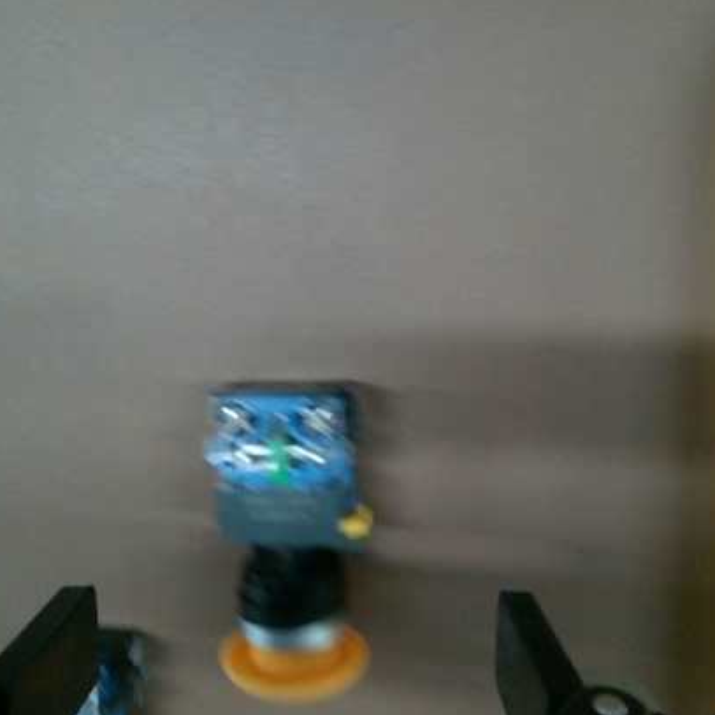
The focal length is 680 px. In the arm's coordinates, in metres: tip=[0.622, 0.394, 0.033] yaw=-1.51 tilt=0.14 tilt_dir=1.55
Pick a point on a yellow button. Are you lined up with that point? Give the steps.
Yellow button: pixel (357, 524)
Going straight down, the gripper lands at: (312, 586)
Offset right in the picture ≈ 0.012 m
Offset up in the picture ≈ 0.016 m
Picture right, in the arm's axes = (cos(yaw), sin(yaw)) = (cos(-1.51), sin(-1.51)) = (0.061, -0.998)
Picture up, in the arm's axes = (-sin(yaw), cos(yaw)) = (0.998, 0.061)
Move = offset right × picture right + offset up × picture up = 0.012 × (0.061, -0.998) + 0.016 × (0.998, 0.061) = (0.017, -0.011) m
Target = tip + move = (0.622, 0.394) + (0.017, -0.011) = (0.639, 0.383) m
Distance to move = √(0.017² + (-0.011)²) = 0.02025 m
Lined up (within 0.02 m)? 0.02025 ≥ 0.02, so no
